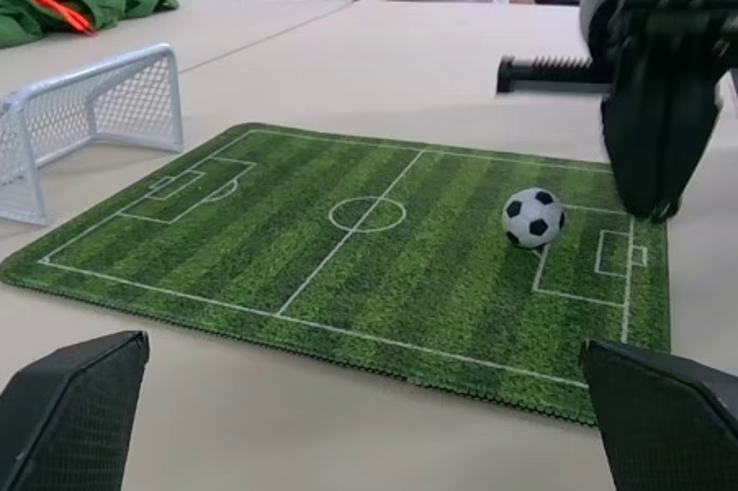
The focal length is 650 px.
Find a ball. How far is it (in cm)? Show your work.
Pixel: (532, 218)
Edge pixels: (501, 218), (565, 218)
Apparent size = 565 - 501 = 64 px
Physical size ~ 2.4 cm
Depth = focal length * physical size / apparent size = 650 * 2.4 / 64 = 24.4 cm
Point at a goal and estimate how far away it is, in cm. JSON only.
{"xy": [66, 128], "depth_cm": 37.8}
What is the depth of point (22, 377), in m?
0.07
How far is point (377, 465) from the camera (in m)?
0.16
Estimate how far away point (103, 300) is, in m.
0.23
